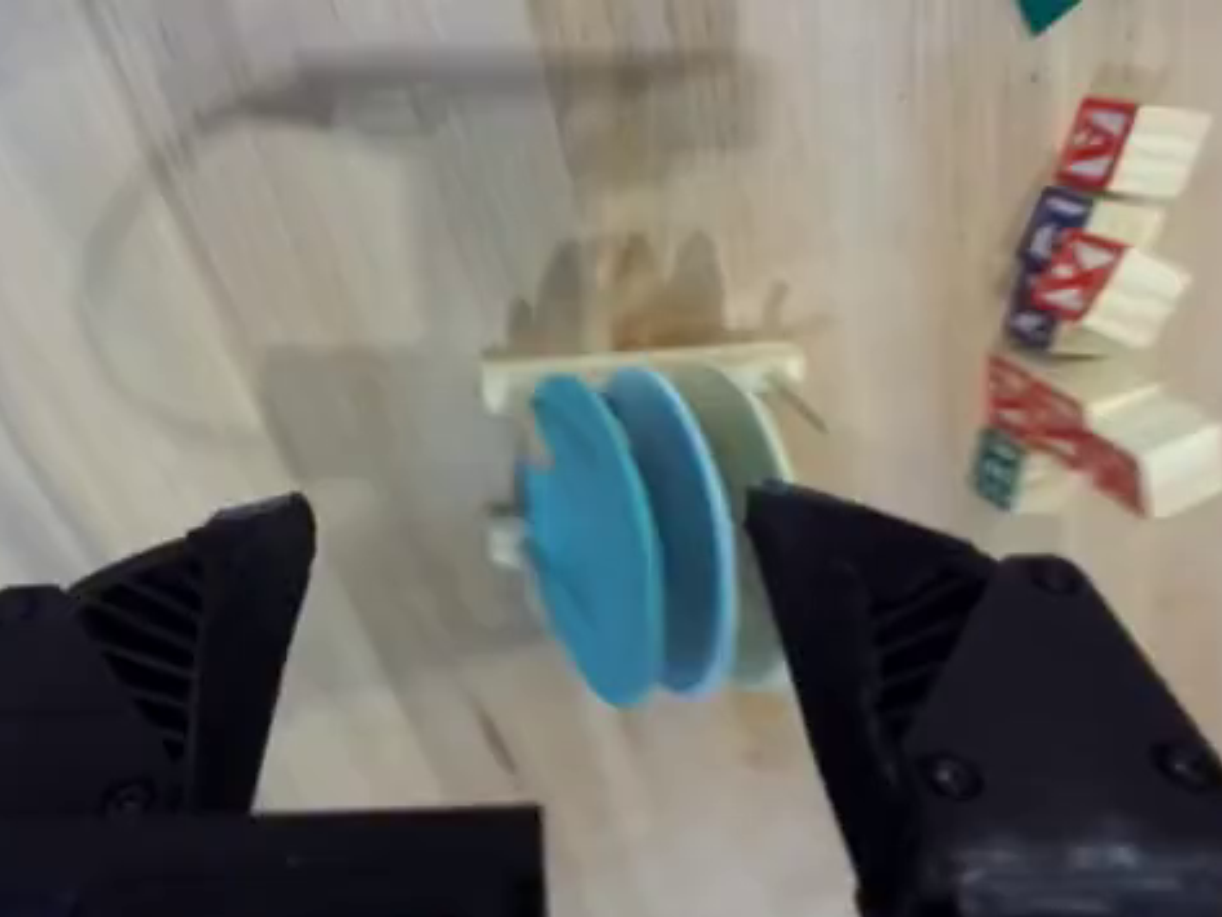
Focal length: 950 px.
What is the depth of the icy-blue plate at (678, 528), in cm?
29.5
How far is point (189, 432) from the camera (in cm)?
36.1
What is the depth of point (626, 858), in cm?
49.0
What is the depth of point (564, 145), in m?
0.336
